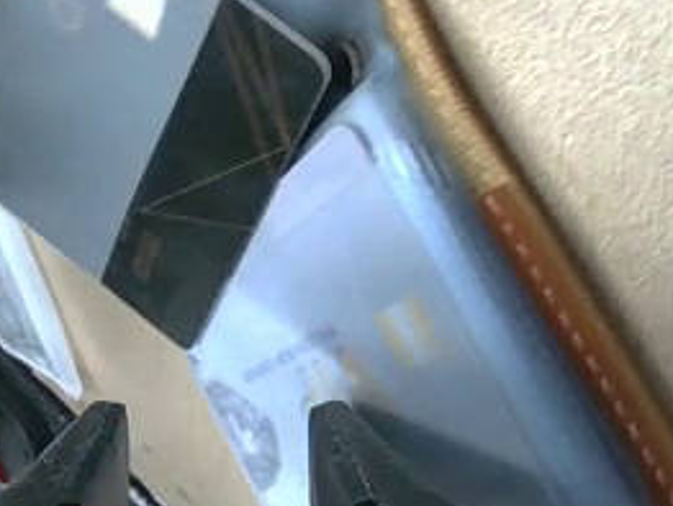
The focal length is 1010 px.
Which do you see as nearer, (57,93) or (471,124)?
(471,124)

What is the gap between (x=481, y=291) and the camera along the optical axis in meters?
0.118

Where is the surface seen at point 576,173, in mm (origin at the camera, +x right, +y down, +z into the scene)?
(26, -8, 113)

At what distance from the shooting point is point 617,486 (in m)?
0.119

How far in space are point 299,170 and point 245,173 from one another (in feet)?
0.036

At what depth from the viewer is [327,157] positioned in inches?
4.99

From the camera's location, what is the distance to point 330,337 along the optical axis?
0.479 ft

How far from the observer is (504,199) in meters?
0.117

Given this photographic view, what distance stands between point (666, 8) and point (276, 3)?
0.046 metres

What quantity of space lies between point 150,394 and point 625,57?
7.32 inches

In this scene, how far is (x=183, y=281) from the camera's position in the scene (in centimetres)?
16.8

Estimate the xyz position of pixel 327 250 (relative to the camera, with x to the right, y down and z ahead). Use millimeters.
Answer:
(-1, 0, 136)

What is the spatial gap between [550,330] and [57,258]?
184 millimetres

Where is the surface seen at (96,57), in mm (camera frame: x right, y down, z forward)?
(-35, -28, 145)

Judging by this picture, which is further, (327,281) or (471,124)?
(327,281)

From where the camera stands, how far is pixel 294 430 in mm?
168

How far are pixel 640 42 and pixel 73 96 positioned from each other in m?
0.088

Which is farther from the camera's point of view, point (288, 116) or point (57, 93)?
point (57, 93)

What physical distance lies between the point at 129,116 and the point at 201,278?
0.030 m

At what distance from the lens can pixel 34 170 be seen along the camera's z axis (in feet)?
0.567

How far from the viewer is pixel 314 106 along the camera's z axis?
125mm
